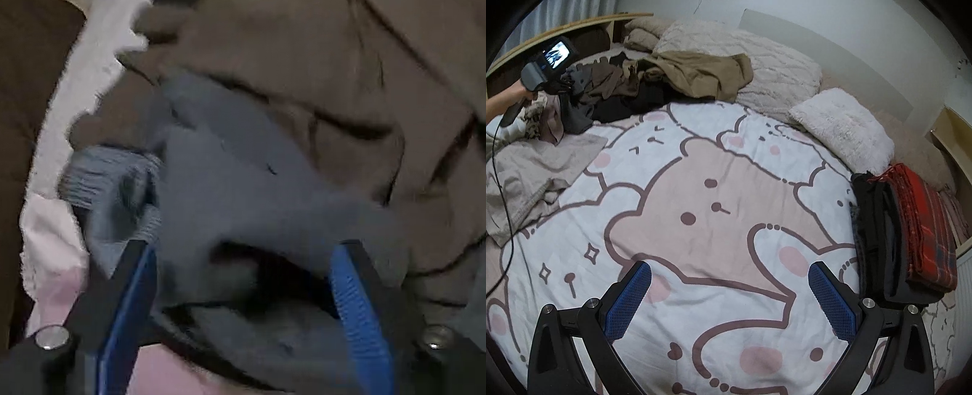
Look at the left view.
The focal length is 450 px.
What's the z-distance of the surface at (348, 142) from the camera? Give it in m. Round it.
0.19 meters

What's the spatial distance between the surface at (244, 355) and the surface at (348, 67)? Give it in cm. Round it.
13 centimeters

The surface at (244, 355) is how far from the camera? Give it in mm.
137 millimeters

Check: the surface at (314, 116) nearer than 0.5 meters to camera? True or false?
true

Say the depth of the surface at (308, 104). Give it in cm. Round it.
19 centimeters

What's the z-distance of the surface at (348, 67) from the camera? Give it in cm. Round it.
20 centimeters

